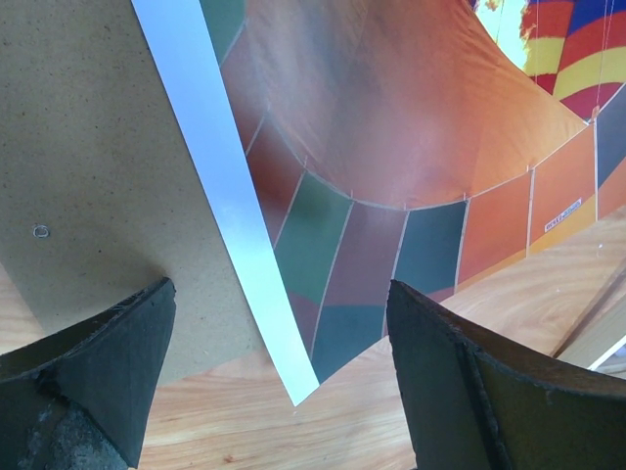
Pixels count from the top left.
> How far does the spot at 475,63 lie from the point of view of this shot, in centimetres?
16.5 centimetres
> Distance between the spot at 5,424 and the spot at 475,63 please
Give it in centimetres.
17.7 centimetres
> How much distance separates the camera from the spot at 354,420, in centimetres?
27.9 centimetres
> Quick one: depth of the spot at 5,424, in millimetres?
55 millimetres
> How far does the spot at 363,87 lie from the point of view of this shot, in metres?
0.148 metres
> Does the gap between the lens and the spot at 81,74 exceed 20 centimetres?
no
